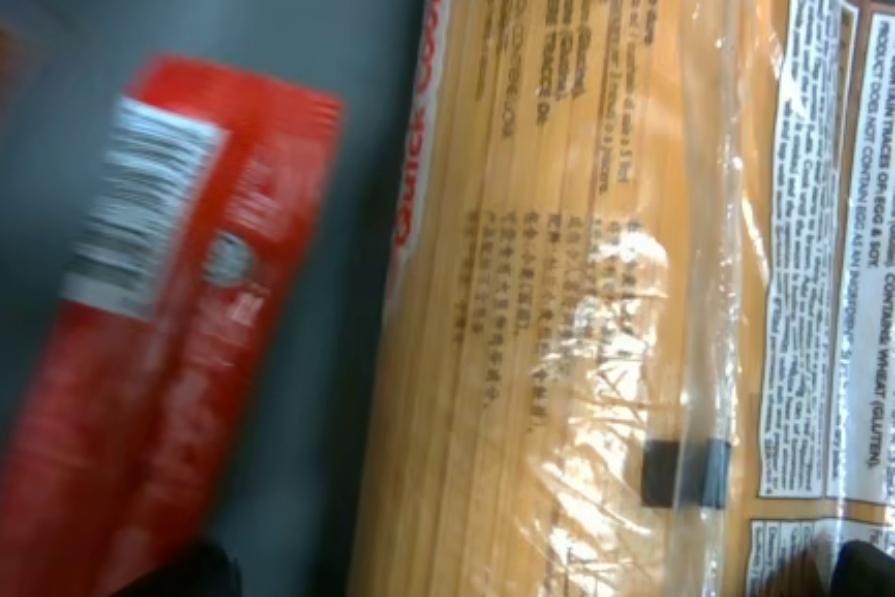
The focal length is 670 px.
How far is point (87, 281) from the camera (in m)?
0.098
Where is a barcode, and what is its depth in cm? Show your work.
Pixel: (162, 145)
Opposite edges: (112, 310), (173, 115)
Size in the image = sqrt((173 - 112)^2 + (310 - 115)^2) = 204 px
True size ≈ 3.1 cm
Depth = focal length * true size / size in the image = 670 * 3.1 / 204 = 10.2 cm
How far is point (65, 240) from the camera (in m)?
0.099
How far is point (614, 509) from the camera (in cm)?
8.2
